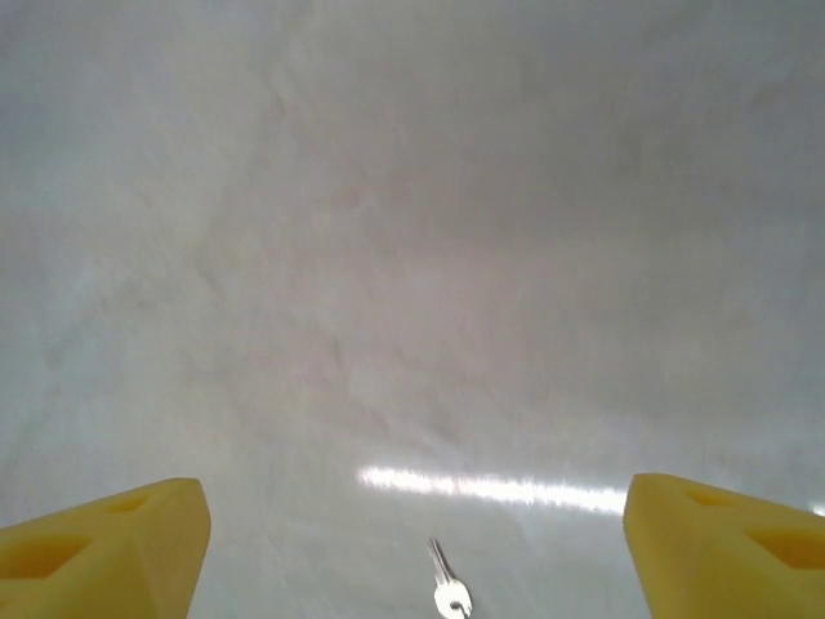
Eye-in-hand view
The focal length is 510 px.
Q1. Looking down the gripper's axis, how far ahead of the tips is the key at [451, 587] (inches)?
A1. 2.6

Q2. how to center the jaws on the key at [451, 587]? left or right, up or down, how much
Give it in inches. Count left and up as positive.
A2. [-0.6, -4.6]

